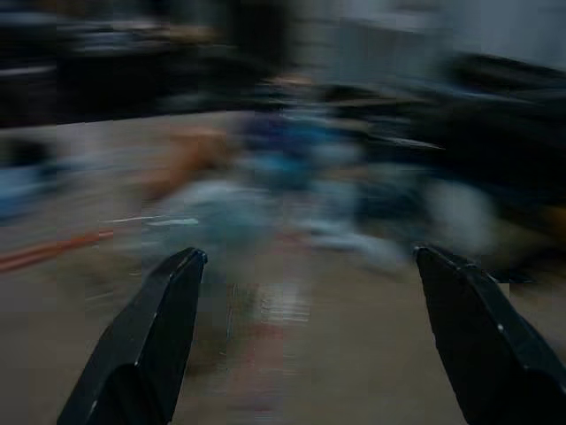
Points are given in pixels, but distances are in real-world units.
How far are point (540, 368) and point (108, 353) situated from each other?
80 millimetres

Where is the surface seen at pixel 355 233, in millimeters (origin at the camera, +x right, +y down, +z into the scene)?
(59, 18, 315)

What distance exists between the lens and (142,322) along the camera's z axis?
0.235 feet

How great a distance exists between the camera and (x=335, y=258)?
0.29m

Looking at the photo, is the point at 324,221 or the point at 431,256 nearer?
the point at 431,256

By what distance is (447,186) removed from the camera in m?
0.35

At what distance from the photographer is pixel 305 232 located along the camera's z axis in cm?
31.6

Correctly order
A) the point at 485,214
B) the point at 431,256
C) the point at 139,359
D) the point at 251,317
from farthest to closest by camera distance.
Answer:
the point at 485,214
the point at 251,317
the point at 431,256
the point at 139,359

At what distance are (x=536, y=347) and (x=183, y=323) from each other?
7.5cm

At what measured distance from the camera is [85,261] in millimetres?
278

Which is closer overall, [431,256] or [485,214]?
[431,256]

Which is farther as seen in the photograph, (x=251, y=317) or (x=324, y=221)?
(x=324, y=221)

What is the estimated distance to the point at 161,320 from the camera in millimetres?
75

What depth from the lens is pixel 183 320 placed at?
8.7 centimetres

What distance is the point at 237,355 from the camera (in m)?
0.22

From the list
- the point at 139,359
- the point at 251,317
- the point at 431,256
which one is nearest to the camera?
the point at 139,359

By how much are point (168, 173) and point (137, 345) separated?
11.35 inches

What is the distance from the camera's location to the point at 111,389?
0.07 meters

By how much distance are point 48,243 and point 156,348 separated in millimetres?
280

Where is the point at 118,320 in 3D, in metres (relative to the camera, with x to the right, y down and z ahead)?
(-0.035, 0.022, 0.075)

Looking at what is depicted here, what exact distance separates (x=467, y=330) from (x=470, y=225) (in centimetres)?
26.0

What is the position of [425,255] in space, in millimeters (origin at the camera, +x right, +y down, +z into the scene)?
(40, 12, 103)

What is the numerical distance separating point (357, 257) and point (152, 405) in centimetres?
24.3
